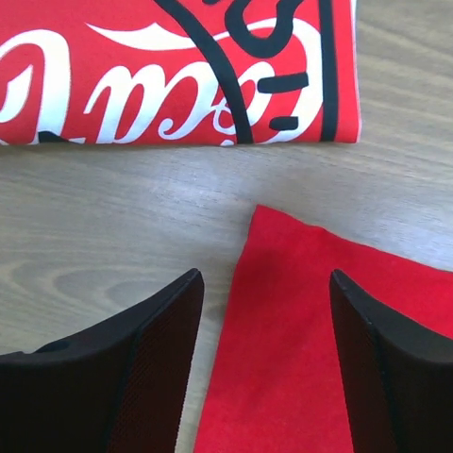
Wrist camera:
**Question:** How distant is the red cloth @ (276,398) from the gripper fingertips?
(1) 2 in
(2) 3 in
**Answer:** 2

